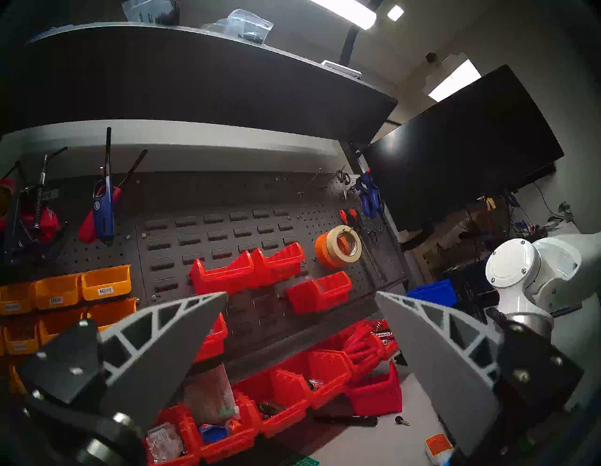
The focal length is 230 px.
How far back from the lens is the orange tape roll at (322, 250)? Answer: About 704 mm from the camera.
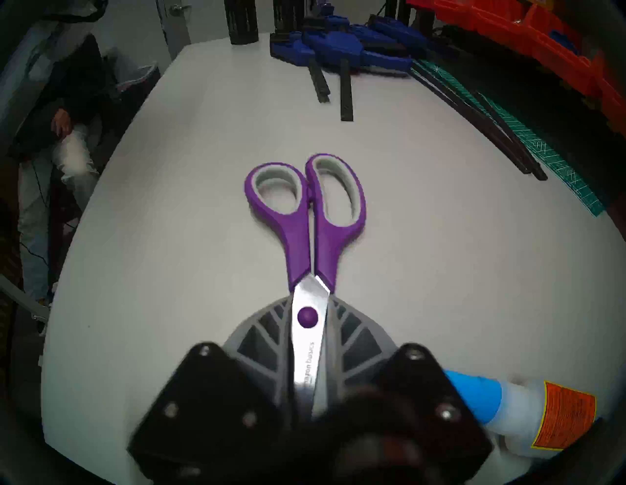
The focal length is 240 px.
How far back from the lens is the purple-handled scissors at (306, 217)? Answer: About 140 mm from the camera.
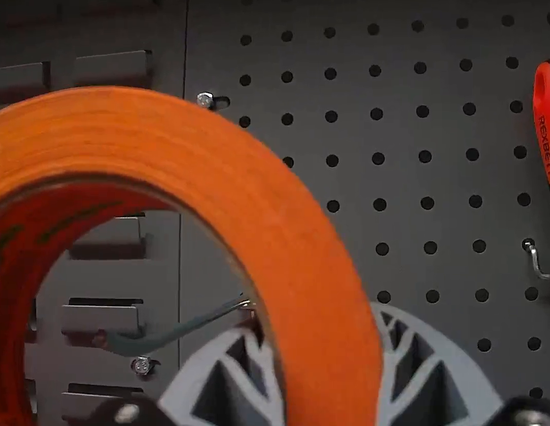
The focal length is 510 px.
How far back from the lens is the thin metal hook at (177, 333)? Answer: About 285 mm from the camera.
